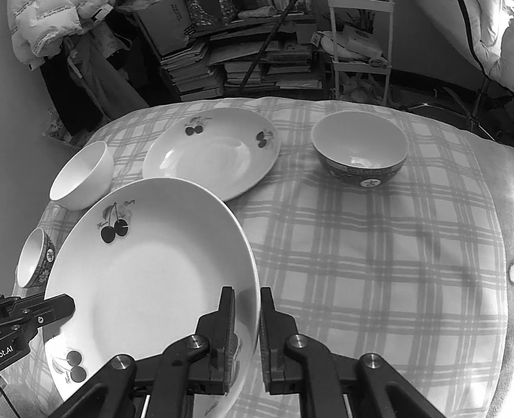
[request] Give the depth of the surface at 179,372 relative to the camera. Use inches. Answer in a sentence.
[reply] The camera is separated from the surface at 179,372 by 2.3 inches.
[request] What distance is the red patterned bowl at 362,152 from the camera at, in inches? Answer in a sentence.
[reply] From where the picture was taken, the red patterned bowl at 362,152 is about 11.2 inches away.
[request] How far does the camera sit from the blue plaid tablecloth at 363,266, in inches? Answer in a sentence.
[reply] Measured from the camera, the blue plaid tablecloth at 363,266 is 8.5 inches away.
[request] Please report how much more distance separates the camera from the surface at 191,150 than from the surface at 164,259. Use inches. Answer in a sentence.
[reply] Along the optical axis, the surface at 191,150 is offset behind the surface at 164,259 by 7.3 inches.
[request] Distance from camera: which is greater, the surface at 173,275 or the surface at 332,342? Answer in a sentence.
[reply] Comparing how far the surface at 173,275 and the surface at 332,342 are from the camera, the farther is the surface at 332,342.
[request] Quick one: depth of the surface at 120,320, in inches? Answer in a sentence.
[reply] The image puts the surface at 120,320 at a depth of 5.8 inches.
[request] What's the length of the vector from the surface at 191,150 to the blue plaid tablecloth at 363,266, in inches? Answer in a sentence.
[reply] The blue plaid tablecloth at 363,266 lies at a distance from the surface at 191,150 of about 11.1 inches.
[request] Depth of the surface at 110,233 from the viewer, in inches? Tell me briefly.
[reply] The surface at 110,233 sits 6.8 inches from the camera.
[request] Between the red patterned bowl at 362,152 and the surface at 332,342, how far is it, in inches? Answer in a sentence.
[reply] distance from the surface at 332,342 to the red patterned bowl at 362,152 is roughly 8.8 inches
